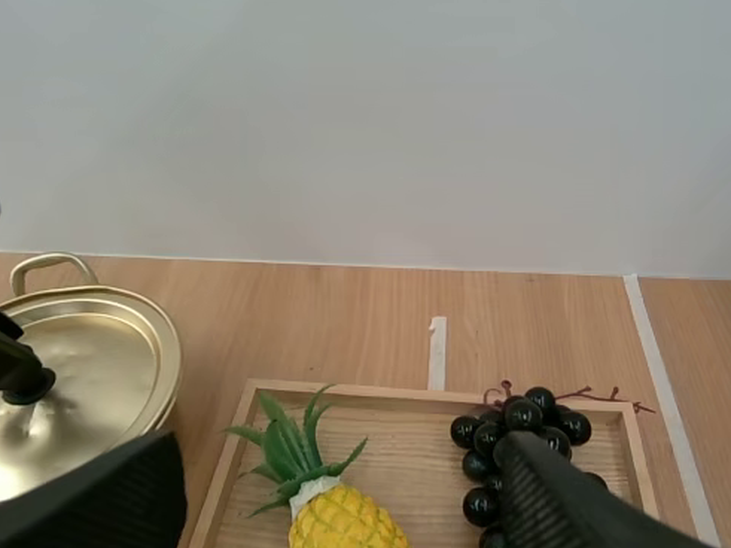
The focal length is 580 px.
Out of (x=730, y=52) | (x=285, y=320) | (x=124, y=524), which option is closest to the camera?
(x=124, y=524)

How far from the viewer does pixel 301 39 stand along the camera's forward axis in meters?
0.389

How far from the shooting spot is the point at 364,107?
416 mm

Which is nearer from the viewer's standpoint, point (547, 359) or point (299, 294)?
point (547, 359)

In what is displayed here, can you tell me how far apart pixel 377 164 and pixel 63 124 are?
0.240 m

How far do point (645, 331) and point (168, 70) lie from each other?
1.319 feet

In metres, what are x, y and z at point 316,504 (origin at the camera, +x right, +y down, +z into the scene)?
(-0.025, 0.118, 0.294)

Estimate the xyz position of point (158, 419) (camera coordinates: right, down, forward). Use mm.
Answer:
(-115, 81, 328)

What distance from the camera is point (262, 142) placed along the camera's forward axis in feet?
1.465

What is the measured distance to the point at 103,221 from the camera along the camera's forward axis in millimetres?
524

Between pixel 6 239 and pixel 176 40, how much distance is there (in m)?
0.283

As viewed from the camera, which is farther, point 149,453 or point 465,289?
point 465,289

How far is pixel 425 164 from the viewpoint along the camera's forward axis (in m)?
0.441

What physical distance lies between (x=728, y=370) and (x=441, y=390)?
8.42 inches

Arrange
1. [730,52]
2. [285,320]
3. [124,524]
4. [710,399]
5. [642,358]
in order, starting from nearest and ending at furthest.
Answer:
[124,524] → [730,52] → [710,399] → [642,358] → [285,320]

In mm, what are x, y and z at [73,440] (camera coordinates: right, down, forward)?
(-158, 90, 321)

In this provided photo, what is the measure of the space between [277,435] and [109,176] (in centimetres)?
28.4

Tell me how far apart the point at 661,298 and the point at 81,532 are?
1.564 feet

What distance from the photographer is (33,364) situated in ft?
1.078

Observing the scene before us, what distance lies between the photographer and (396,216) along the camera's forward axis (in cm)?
47.8

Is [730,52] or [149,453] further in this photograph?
[730,52]

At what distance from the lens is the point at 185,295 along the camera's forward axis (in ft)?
1.667

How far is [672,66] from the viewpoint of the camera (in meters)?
0.364
